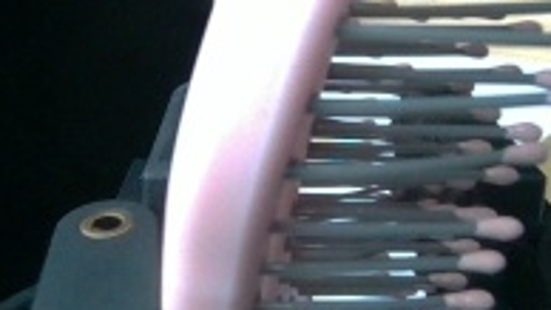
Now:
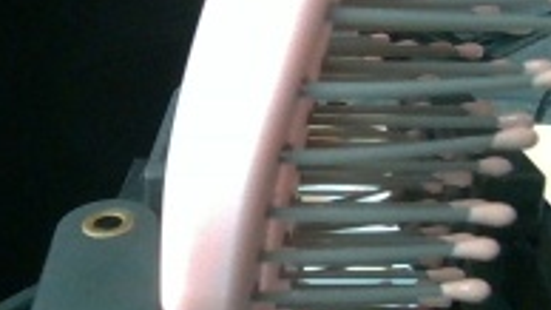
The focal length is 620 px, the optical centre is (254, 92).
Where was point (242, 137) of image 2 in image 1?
moved
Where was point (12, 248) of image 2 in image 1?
[72, 116]
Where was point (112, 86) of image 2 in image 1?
out of view
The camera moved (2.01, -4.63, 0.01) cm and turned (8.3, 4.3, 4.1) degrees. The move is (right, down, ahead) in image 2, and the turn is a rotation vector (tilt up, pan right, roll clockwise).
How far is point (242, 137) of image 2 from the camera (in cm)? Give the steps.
In image 1: it moved, so can't triangulate
Depth ≈ 5.8 cm
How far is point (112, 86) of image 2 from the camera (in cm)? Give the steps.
In image 1: out of view, so can't triangulate
Depth ≈ 122.2 cm
